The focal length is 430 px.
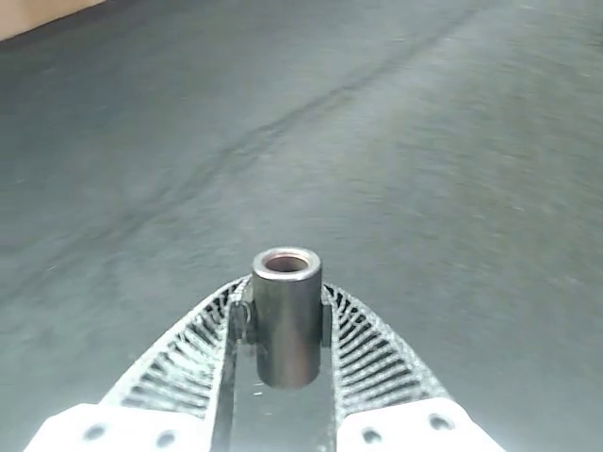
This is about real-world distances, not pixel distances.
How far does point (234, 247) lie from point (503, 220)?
131mm

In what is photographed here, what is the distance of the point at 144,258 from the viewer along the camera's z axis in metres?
0.207

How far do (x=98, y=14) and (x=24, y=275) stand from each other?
20.1 centimetres

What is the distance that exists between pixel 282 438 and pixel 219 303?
78mm

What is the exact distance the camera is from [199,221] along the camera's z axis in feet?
0.708

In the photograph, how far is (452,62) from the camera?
10.42 inches

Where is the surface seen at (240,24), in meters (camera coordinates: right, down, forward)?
(-0.039, -0.134, 0.294)

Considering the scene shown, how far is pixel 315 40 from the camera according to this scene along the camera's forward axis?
281 millimetres

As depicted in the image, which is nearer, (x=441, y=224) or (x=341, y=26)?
(x=441, y=224)

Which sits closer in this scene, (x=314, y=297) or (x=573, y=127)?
(x=314, y=297)

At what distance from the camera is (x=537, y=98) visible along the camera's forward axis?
24.7 centimetres

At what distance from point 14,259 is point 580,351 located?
0.259 m

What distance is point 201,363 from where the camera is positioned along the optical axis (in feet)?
0.312

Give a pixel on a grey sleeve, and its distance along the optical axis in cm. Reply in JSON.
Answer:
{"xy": [285, 325], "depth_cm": 12.1}

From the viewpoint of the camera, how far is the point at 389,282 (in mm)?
194

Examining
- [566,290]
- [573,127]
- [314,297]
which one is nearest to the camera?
[314,297]

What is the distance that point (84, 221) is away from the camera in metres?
0.219

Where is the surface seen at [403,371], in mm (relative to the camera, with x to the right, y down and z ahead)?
(23, 33, 94)
